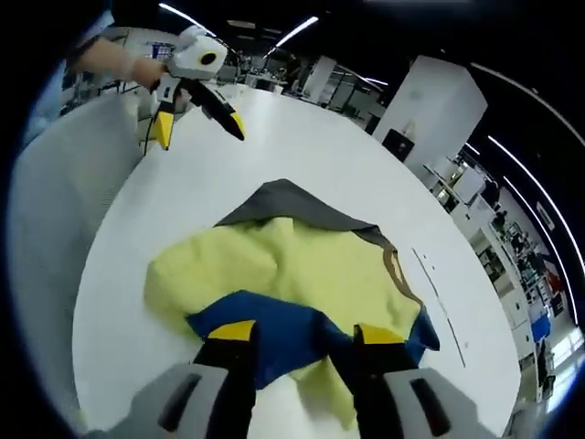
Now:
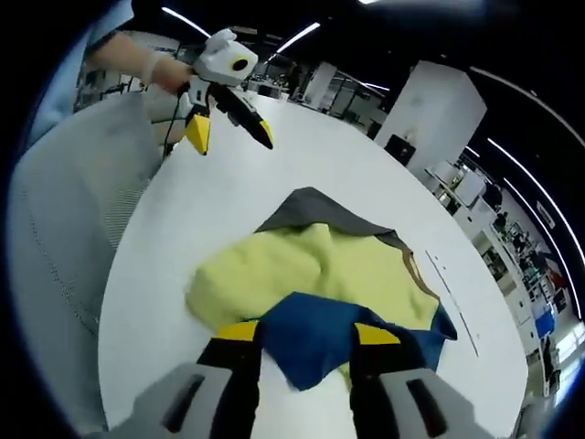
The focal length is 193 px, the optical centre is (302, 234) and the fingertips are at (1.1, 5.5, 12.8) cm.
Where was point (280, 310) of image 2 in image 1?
[222, 309]
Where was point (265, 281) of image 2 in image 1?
[214, 277]
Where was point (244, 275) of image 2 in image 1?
[193, 271]
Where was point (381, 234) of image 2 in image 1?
[360, 230]
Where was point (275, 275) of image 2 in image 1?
[226, 272]
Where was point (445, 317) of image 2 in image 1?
[427, 325]
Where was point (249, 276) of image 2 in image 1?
[198, 272]
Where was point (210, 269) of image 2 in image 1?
[160, 263]
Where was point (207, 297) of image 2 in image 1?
[156, 292]
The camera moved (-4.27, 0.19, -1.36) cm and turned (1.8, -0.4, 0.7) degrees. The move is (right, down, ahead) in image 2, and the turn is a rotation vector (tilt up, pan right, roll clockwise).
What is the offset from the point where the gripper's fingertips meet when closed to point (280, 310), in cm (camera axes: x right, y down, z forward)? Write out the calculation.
Match in image 1: (222, 309)
Lens distortion: too large to triangulate
Depth: about 14.5 cm
Right of the camera: about -1.8 cm
Down from the camera: about 6.1 cm
From the fingertips = (right, down, depth) - fingertips = (-1.8, 6.1, 14.5) - (1.1, 5.5, 12.8) = (-2.9, 0.6, 1.7) cm
Between the fingers? no
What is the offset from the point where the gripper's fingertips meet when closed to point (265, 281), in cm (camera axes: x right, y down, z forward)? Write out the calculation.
Match in image 1: (214, 277)
Lens distortion: too large to triangulate
Depth: about 16.4 cm
Right of the camera: about -3.3 cm
Down from the camera: about 4.1 cm
From the fingertips = (right, down, depth) - fingertips = (-3.3, 4.1, 16.4) - (1.1, 5.5, 12.8) = (-4.4, -1.4, 3.6) cm
Between the fingers? no
